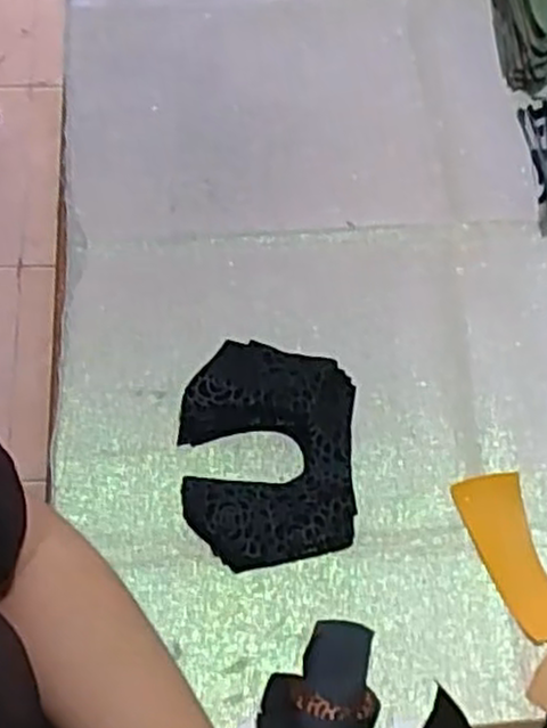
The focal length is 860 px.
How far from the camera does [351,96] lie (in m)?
0.81

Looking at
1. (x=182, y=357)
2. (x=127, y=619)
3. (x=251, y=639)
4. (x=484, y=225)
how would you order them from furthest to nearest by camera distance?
(x=484, y=225) → (x=182, y=357) → (x=251, y=639) → (x=127, y=619)

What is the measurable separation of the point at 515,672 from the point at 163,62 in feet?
2.00

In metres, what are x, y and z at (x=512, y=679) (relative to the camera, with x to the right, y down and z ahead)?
(0.166, 0.220, 0.595)

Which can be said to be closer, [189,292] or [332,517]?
[332,517]

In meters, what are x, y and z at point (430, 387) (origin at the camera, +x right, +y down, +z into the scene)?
(0.121, 0.020, 0.680)

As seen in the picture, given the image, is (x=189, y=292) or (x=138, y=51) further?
(x=138, y=51)

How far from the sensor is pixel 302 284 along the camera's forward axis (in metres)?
0.71

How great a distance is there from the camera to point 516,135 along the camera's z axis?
79.7 centimetres

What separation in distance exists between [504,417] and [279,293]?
0.20m

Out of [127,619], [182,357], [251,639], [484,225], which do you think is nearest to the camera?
[127,619]

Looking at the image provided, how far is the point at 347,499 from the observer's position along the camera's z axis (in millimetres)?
610

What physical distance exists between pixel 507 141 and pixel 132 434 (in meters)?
0.43

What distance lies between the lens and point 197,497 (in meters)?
0.61

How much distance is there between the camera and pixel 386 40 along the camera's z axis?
836 mm

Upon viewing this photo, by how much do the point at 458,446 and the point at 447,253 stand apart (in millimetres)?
175

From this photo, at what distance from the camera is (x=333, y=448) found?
625 millimetres

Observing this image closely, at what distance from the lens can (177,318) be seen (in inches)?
27.04

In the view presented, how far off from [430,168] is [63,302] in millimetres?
338

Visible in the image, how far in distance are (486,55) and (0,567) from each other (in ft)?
2.22

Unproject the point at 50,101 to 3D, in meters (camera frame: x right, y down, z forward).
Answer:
(-0.446, -0.520, 1.730)

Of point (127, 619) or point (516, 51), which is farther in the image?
point (516, 51)

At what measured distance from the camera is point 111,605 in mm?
402
